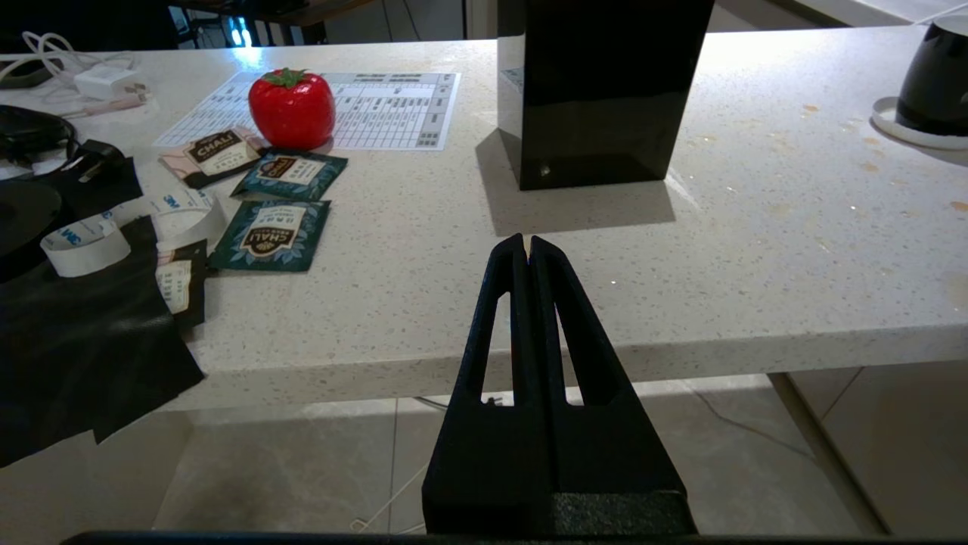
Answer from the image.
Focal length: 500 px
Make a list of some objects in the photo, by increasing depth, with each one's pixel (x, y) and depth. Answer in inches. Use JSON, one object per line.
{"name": "black plastic sheet", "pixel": [100, 351], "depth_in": 11.8}
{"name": "white tape roll", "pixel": [91, 244], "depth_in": 13.8}
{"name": "black box", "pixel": [591, 91], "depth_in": 14.6}
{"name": "green tea packet", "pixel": [270, 235], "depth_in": 14.7}
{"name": "green tea packet", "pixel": [293, 175], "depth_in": 17.1}
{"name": "red tomato", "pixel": [291, 109], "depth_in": 17.7}
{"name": "brown tea packet", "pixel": [202, 163], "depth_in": 18.3}
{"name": "white tape roll", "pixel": [883, 116], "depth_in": 20.3}
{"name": "white power adapter", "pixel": [104, 82], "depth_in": 22.7}

